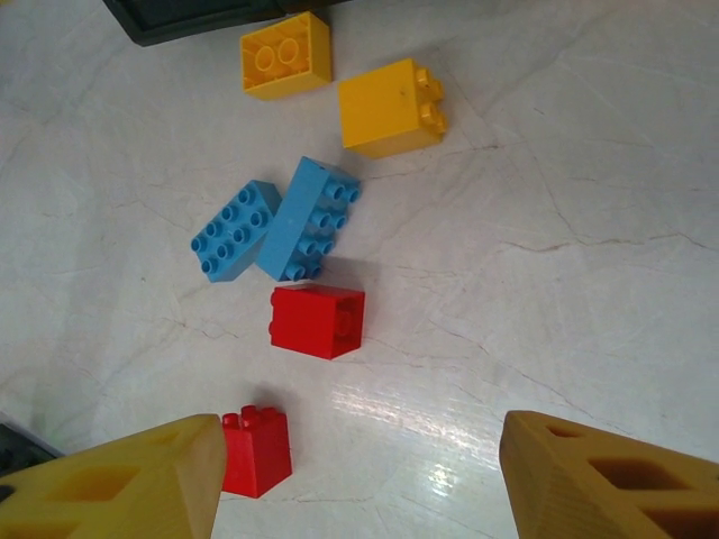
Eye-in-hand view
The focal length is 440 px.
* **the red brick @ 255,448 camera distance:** 24.8 centimeters.
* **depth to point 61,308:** 39.5 centimeters.
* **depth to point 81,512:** 5.8 centimeters.
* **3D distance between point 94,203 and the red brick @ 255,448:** 25.0 centimeters.
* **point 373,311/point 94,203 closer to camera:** Point 373,311.
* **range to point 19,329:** 43.4 centimeters.
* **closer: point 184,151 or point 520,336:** Point 520,336.
